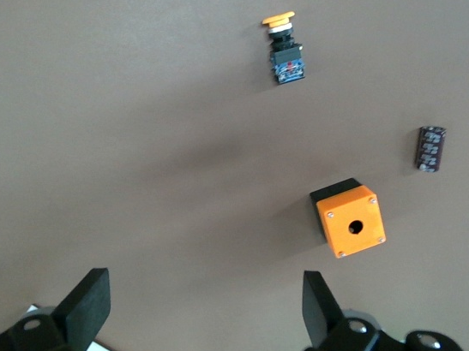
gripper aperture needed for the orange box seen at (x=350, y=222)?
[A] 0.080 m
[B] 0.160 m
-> [A] 0.080 m
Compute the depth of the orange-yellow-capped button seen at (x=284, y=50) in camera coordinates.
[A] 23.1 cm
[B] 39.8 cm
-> [B] 39.8 cm
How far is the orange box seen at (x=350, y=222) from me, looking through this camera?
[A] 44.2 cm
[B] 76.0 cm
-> [A] 44.2 cm
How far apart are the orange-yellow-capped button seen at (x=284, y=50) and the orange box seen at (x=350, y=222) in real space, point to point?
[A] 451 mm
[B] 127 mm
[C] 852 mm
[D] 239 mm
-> [D] 239 mm
